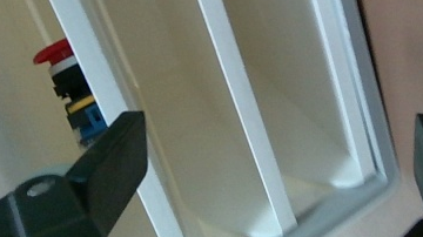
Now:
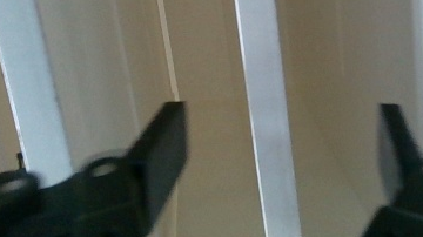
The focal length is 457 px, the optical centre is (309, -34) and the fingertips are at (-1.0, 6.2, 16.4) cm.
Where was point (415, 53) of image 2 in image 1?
[308, 12]
